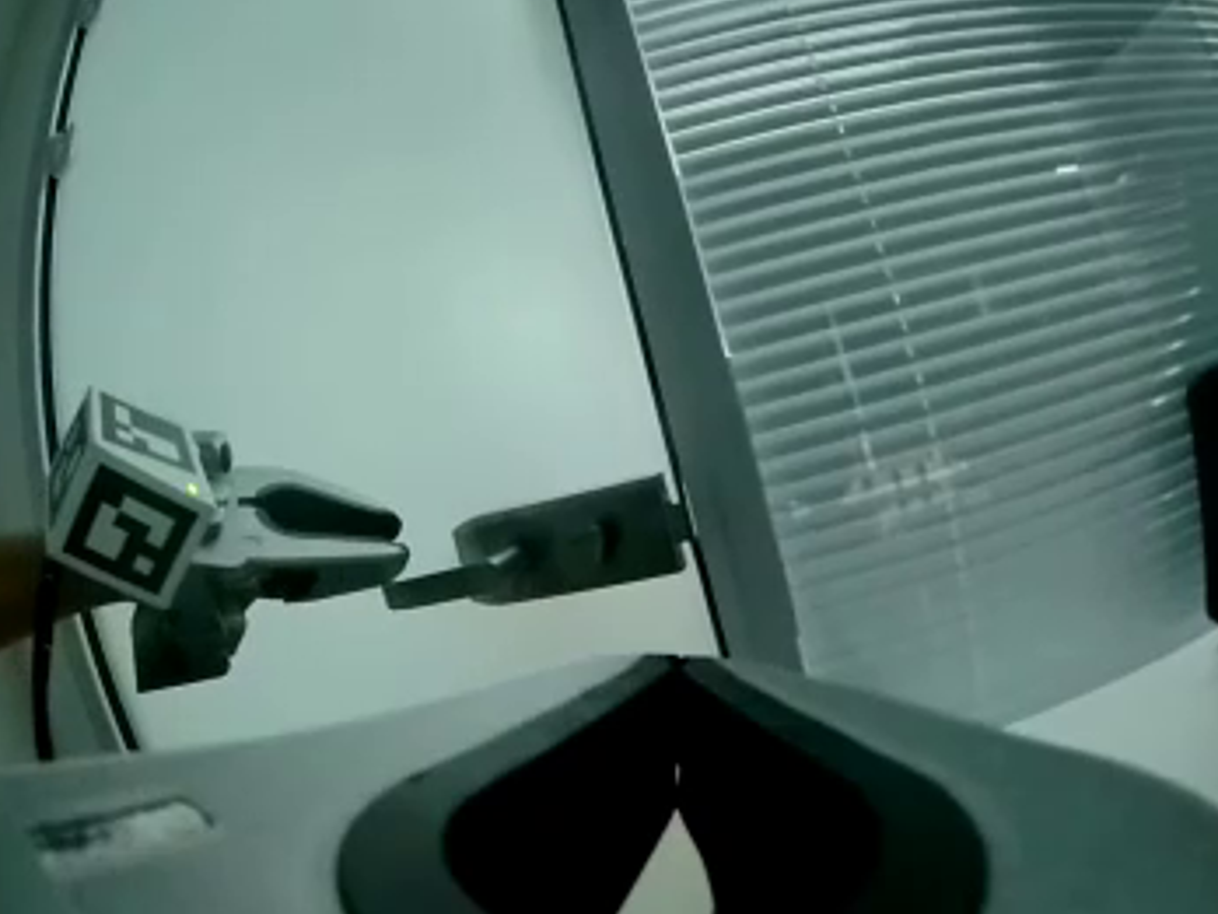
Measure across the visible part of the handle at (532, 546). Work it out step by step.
True span ≈ 6.6 cm
Opposite edges: (524, 507), (544, 596)
Apparent span = √((544 − 524)² + (596 − 507)²) = 91 px
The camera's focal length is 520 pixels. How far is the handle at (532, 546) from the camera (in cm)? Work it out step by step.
Depth = focal length × true span / apparent span = 520 × 6.6 / 91 = 37.7 cm
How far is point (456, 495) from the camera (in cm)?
43.1
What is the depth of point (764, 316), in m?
0.413
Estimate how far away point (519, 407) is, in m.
0.429
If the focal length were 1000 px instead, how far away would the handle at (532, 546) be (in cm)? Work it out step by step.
Depth = focal length × true span / apparent span = 1000 × 6.6 / 91 = 72.5 cm
